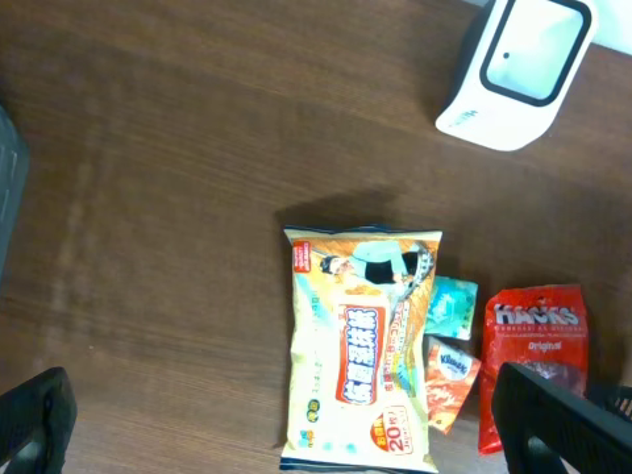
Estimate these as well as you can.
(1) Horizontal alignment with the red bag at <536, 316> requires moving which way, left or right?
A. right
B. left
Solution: A
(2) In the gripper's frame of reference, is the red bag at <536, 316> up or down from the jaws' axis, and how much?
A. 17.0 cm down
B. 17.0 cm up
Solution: A
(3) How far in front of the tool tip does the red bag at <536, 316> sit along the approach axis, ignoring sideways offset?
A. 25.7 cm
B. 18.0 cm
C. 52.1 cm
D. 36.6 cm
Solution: A
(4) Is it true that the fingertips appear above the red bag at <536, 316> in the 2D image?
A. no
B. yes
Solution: A
